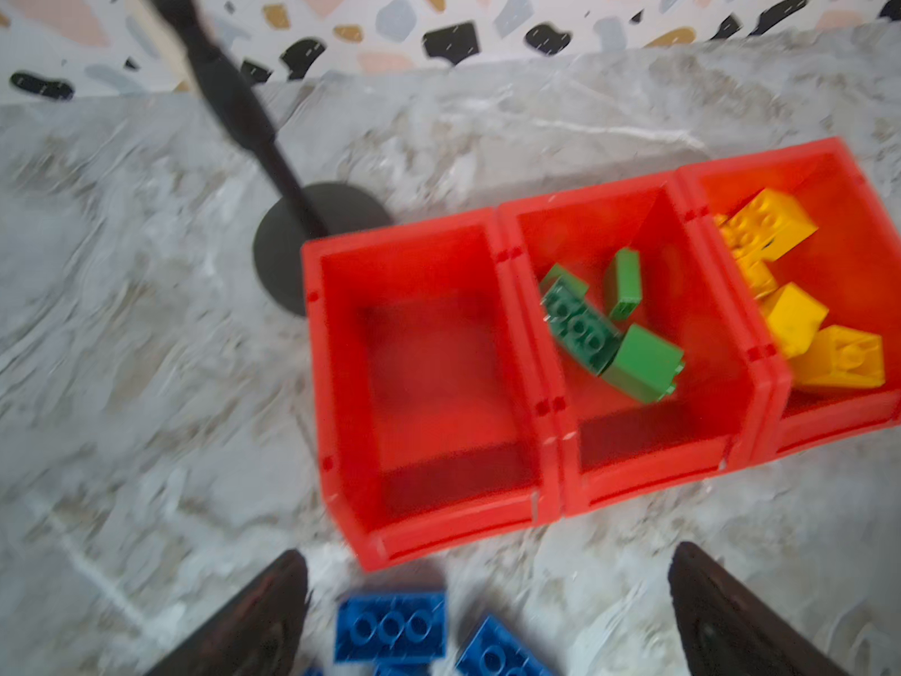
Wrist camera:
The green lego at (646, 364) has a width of 4.0 centimetres.
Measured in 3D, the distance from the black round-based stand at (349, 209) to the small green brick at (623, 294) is 22.4 centimetres.
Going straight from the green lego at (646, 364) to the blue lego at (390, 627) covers 21.7 centimetres.
